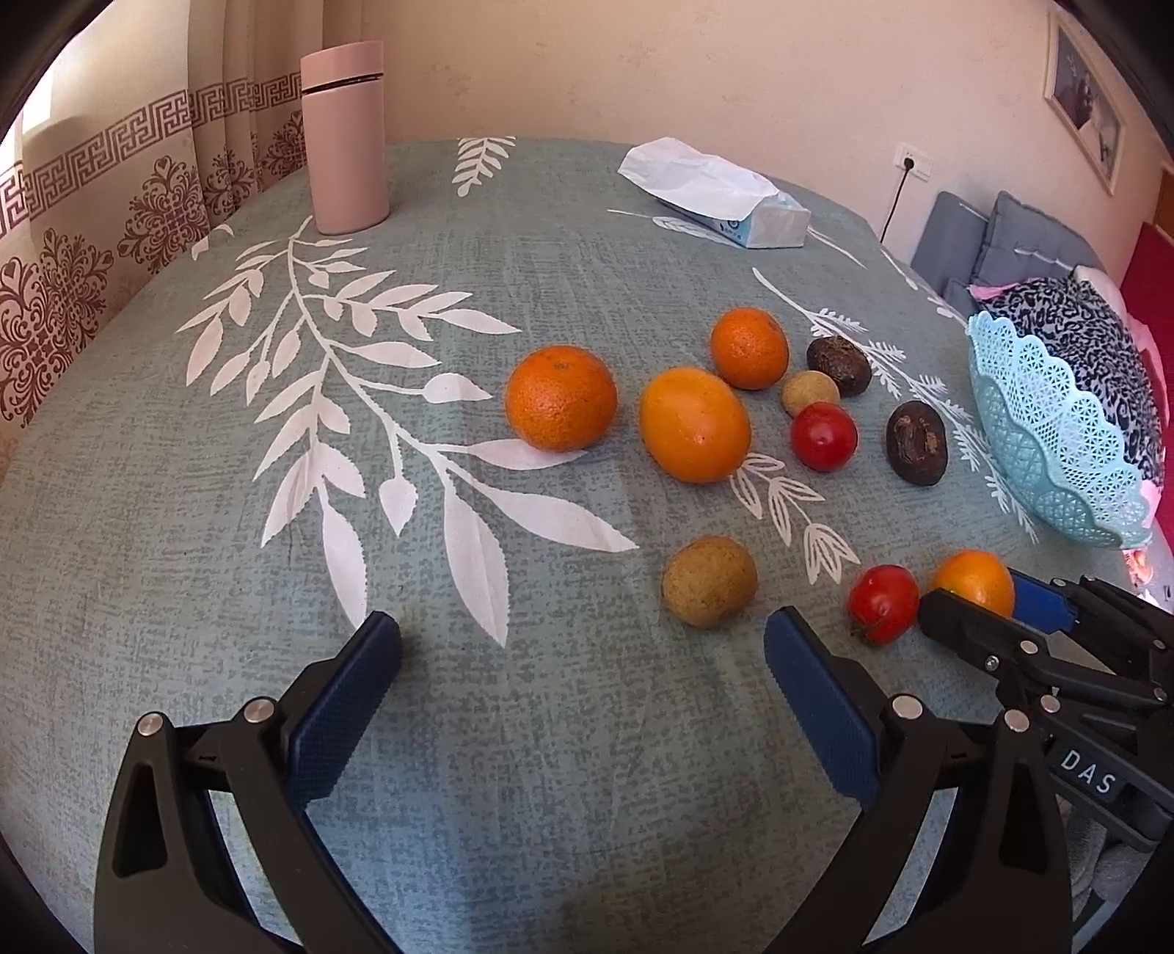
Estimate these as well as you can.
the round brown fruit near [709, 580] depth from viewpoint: 11.7 centimeters
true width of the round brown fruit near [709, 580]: 2.8 centimeters
